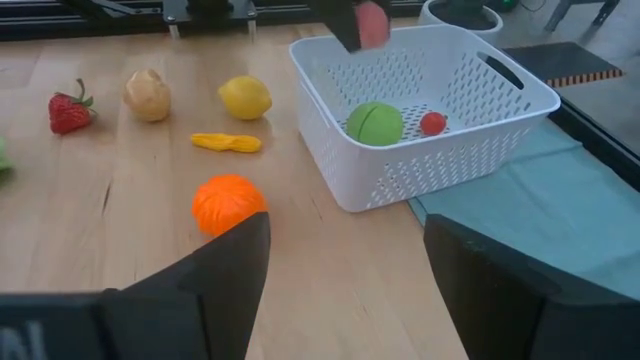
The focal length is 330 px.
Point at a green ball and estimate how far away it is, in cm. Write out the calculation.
Pixel: (374, 121)
Edge pixels: (347, 124), (403, 124)
Span in the image = 403 - 347 = 56 px
Physical span: about 5.2 cm
Depth = focal length * physical span / span in the image = 330 * 5.2 / 56 = 30.6 cm
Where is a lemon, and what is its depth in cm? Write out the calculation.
Pixel: (245, 95)
Edge pixels: (235, 77), (257, 118)
Span in the image = sqrt((257 - 235)^2 + (118 - 77)^2) = 47 px
Physical span: about 4.5 cm
Depth = focal length * physical span / span in the image = 330 * 4.5 / 47 = 31.6 cm
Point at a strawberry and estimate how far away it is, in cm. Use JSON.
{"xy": [70, 111], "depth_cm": 29.9}
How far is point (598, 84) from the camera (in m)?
2.188
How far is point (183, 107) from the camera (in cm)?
35.0
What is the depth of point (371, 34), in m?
0.225
